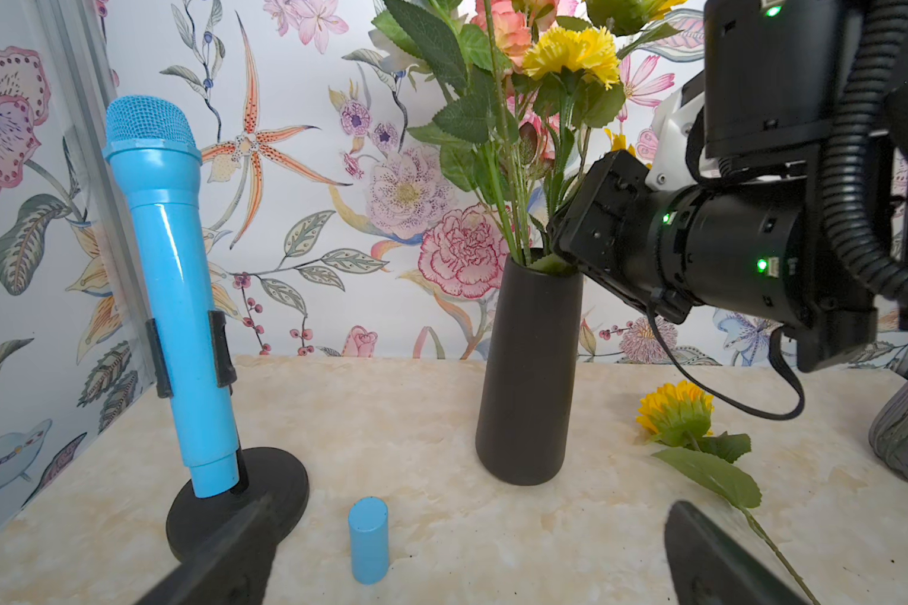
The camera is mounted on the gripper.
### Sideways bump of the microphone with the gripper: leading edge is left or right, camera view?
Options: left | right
left

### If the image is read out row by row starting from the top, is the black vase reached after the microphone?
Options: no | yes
yes

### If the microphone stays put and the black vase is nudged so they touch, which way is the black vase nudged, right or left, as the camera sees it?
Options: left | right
left

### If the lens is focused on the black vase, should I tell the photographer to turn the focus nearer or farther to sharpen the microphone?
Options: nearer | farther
nearer

